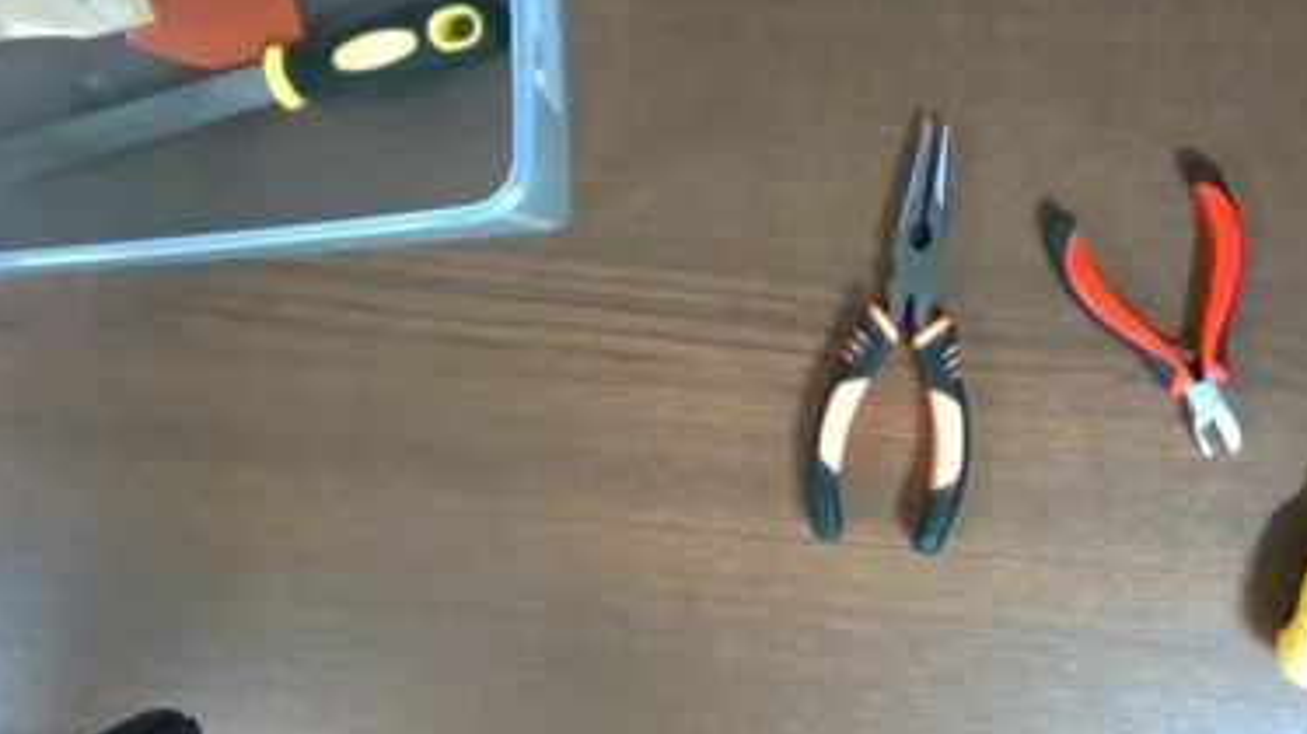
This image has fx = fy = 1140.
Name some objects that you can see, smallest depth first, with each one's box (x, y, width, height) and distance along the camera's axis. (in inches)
1. red wire cutters: [1048, 150, 196, 304]; 17.1 in
2. needle nose pliers: [811, 112, 161, 444]; 17.4 in

